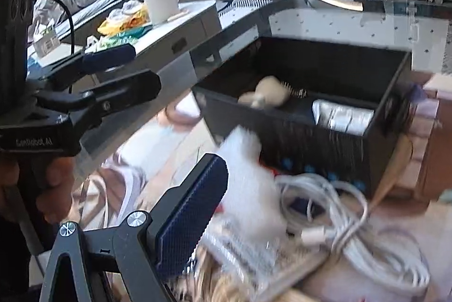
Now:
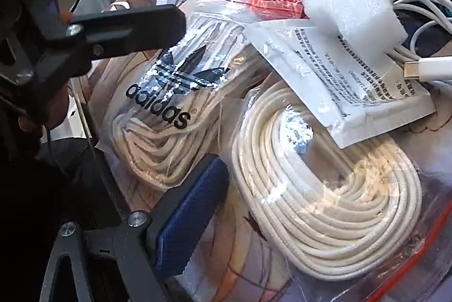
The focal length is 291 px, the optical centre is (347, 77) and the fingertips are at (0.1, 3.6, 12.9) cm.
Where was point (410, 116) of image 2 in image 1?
[307, 269]
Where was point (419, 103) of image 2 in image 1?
[311, 258]
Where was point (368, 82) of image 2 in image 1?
[275, 252]
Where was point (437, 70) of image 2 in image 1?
[313, 240]
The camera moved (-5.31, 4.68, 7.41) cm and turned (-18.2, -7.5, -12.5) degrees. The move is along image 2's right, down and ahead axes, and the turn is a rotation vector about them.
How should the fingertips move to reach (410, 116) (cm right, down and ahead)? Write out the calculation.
Same point in image 1: (307, 269)
Lens distortion: too large to triangulate
Depth by eye ≈ 12.3 cm
Right of the camera = (x − centre x) × depth ÷ focal length = (410 − 347) × 12.3 ÷ 291 = 2.7 cm
Down from the camera = (y − centre y) × depth ÷ focal length = (116 − 77) × 12.3 ÷ 291 = 1.6 cm
From the fingertips = (right, down, depth) − fingertips = (2.7, 1.6, 12.3) − (0.1, 3.6, 12.9) = (2.6, -2.0, -0.6) cm
Between the fingers? no
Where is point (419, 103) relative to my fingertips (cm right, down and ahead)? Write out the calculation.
Same point in image 1: (311, 258)
Lens distortion: too large to triangulate
Depth by eye ≈ 12.6 cm
Right of the camera = (x − centre x) × depth ÷ focal length = (419 − 347) × 12.6 ÷ 291 = 3.1 cm
Down from the camera = (y − centre y) × depth ÷ focal length = (103 − 77) × 12.6 ÷ 291 = 1.1 cm
From the fingertips = (right, down, depth) − fingertips = (3.1, 1.1, 12.6) − (0.1, 3.6, 12.9) = (3.0, -2.5, -0.3) cm
Between the fingers? no
